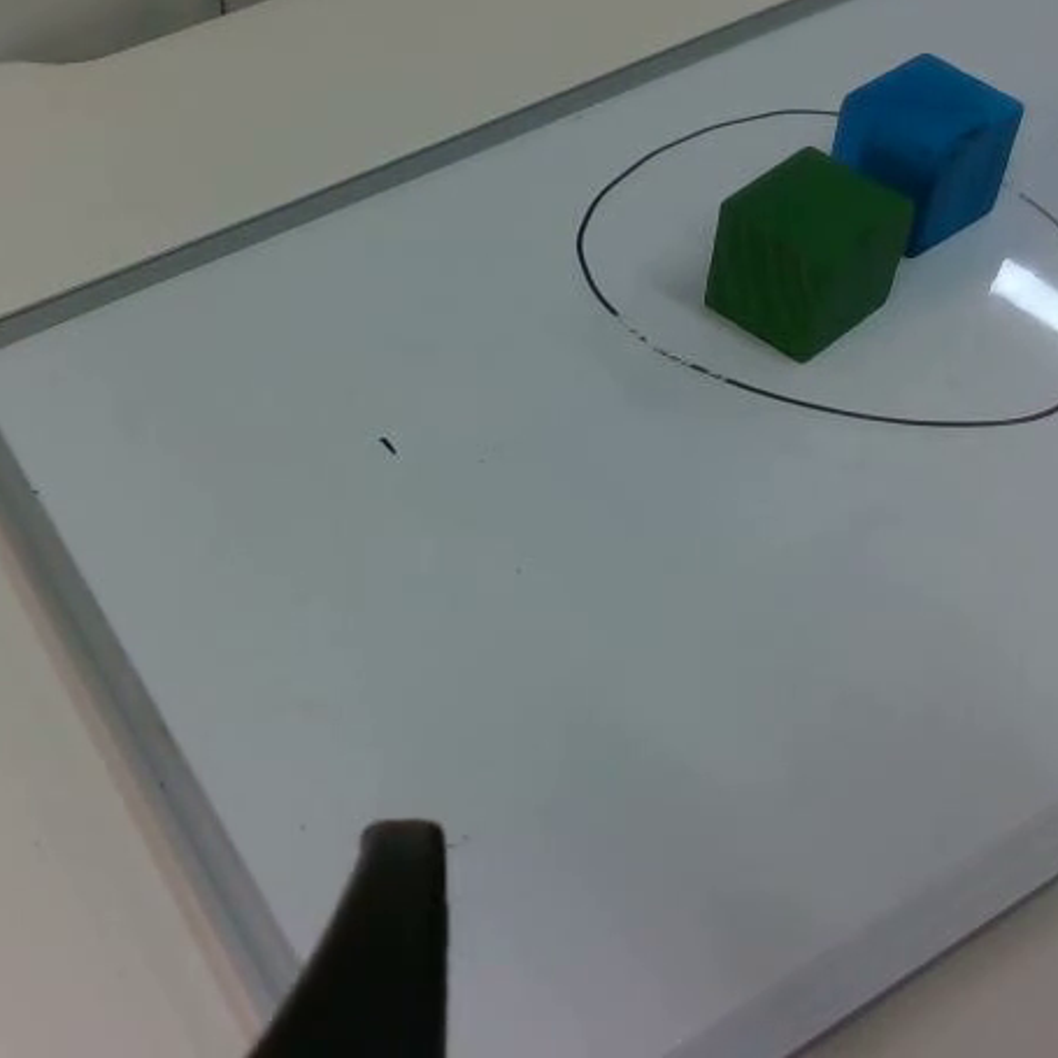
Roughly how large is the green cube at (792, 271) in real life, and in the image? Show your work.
Actual size ≈ 6.8 cm
Endpoints: (757, 337), (848, 170)
Size in the image = sqrt((848 - 757)^2 + (337 - 170)^2) = 190 px
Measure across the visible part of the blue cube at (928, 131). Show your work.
Actual size ≈ 7.0 cm
Endpoints: (886, 75), (988, 210)
Size in the image = sqrt((988 - 886)^2 + (210 - 75)^2) = 169 px
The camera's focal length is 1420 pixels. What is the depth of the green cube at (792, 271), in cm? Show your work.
Depth = focal length * actual size / size in the image = 1420 * 6.8 / 190 = 50.8 cm
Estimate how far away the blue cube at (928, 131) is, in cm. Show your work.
Depth = focal length * actual size / size in the image = 1420 * 7.0 / 169 = 58.8 cm
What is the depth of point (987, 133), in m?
0.550
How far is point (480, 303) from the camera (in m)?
0.578
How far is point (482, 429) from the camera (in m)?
0.532
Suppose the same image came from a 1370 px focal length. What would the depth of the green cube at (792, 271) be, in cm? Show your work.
Depth = focal length * actual size / size in the image = 1370 * 6.8 / 190 = 49.0 cm
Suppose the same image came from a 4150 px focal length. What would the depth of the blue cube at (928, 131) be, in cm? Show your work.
Depth = focal length * actual size / size in the image = 4150 * 7.0 / 169 = 171.9 cm
